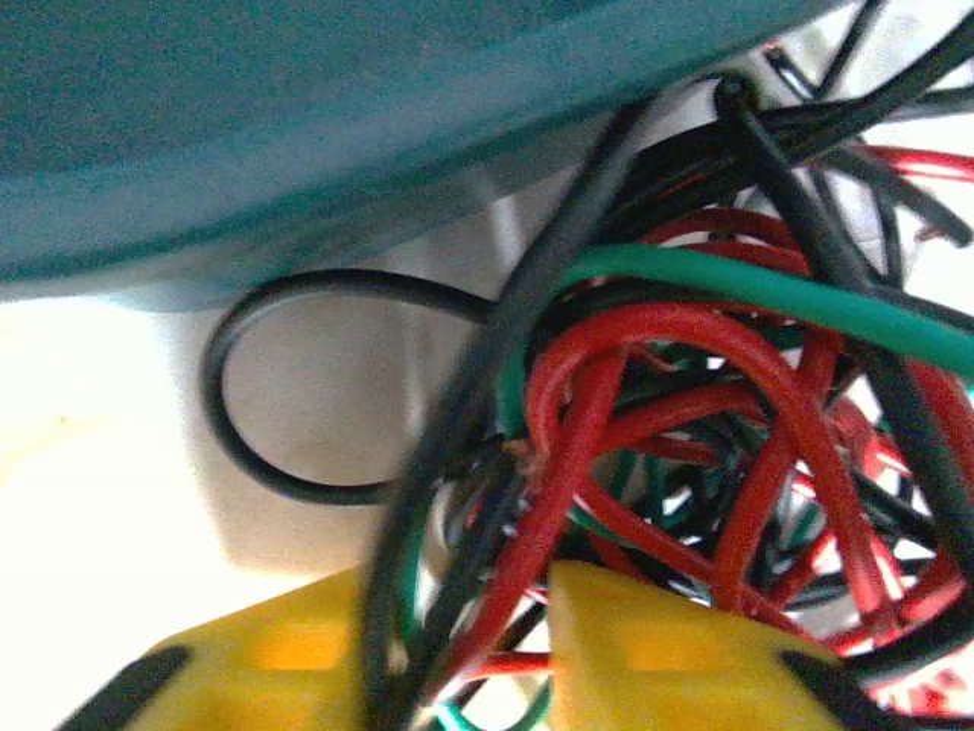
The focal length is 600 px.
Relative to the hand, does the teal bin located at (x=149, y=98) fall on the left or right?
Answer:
left
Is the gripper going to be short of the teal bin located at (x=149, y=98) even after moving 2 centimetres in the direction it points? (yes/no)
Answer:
yes
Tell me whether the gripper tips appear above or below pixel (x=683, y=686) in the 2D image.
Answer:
above
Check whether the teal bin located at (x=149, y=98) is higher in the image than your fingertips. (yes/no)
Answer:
yes
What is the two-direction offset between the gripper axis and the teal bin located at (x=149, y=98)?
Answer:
left: 5.3 centimetres, up: 6.9 centimetres
